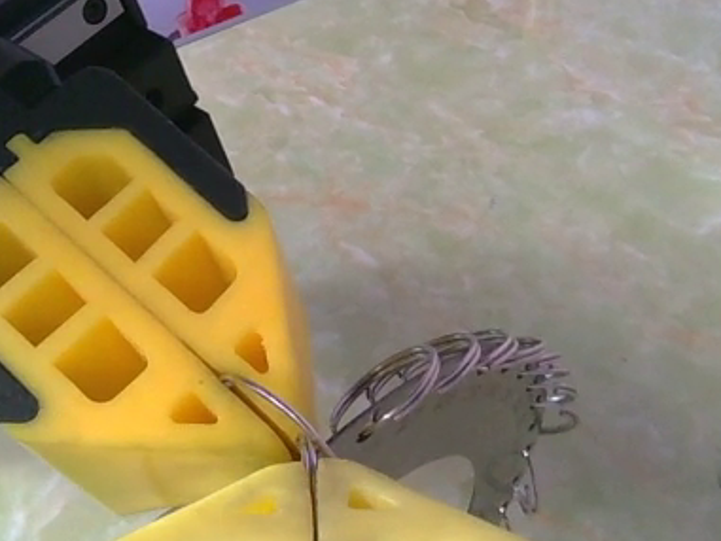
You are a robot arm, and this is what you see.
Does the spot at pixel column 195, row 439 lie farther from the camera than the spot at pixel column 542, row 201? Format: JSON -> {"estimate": false}
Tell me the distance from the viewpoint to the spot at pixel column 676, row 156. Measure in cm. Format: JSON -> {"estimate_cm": 46.6}
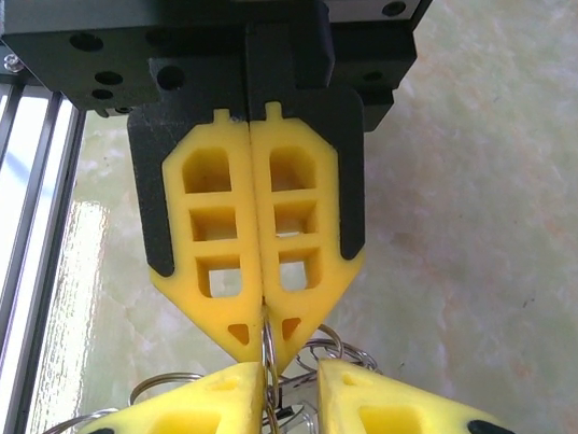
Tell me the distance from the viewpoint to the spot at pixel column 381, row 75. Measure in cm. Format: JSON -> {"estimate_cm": 12.7}
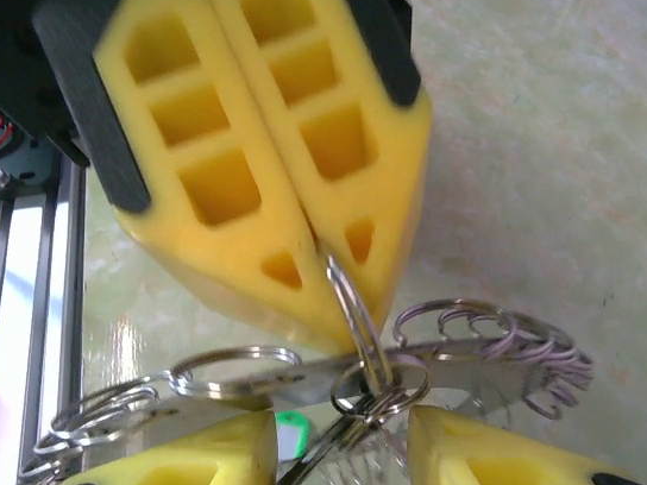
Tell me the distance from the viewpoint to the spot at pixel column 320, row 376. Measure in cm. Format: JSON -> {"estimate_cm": 8.1}
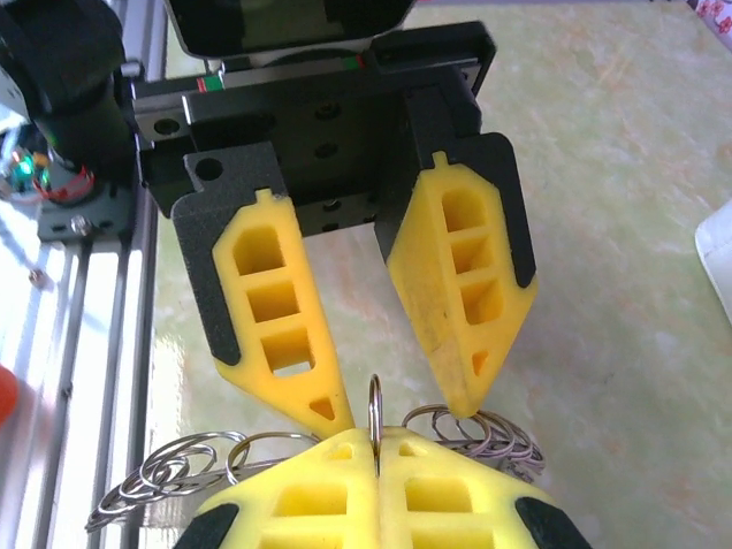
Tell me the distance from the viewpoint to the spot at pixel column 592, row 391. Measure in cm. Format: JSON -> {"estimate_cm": 33.3}
